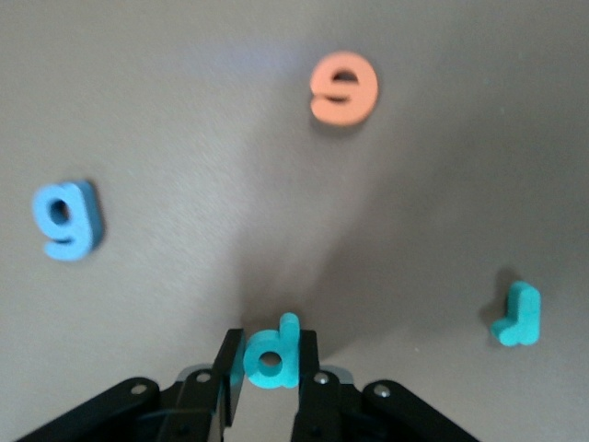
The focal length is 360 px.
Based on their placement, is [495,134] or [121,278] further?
[121,278]

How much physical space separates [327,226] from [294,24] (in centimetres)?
8.2

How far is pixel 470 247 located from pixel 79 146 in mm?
175

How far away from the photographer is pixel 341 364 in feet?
0.539

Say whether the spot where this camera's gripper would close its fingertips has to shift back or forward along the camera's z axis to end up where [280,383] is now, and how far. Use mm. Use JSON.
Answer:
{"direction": "back", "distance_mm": 20}

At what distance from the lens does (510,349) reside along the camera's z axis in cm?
15.7

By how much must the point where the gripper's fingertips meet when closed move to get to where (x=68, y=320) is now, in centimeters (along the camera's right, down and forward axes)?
(-10.0, -1.2, 0.7)

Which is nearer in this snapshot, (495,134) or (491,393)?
(495,134)

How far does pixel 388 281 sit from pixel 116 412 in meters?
0.111

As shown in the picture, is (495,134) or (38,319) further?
(38,319)

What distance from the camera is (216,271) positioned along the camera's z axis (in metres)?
0.160

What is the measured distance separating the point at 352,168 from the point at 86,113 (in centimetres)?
11.6

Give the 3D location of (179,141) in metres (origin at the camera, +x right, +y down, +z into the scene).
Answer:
(-0.050, -0.035, 0.151)

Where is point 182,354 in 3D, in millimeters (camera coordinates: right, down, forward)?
(-55, 63, 170)

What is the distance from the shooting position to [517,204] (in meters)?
0.146

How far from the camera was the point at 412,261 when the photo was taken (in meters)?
0.153

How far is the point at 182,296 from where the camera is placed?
16.4cm

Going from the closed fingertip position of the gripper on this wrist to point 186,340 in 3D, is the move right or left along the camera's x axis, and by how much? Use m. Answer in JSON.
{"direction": "left", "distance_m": 0.041}

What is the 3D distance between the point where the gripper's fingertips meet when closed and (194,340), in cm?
3.8

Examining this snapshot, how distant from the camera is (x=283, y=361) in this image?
0.472 ft

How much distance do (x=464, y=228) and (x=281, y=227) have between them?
0.254 feet

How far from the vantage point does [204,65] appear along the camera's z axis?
0.475 ft

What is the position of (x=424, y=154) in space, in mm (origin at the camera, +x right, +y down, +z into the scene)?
(52, -28, 145)

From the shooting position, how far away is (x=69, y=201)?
152mm

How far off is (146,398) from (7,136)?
0.133 metres
